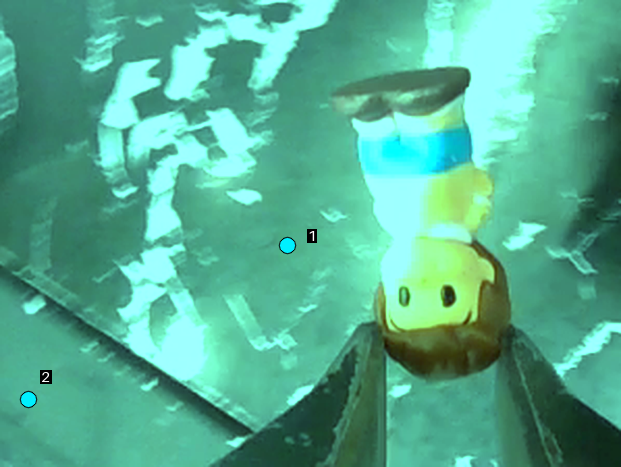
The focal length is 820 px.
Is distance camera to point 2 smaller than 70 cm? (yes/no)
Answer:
Yes.
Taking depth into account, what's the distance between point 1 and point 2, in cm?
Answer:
12.4 cm.
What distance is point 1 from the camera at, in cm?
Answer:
21.7 cm.
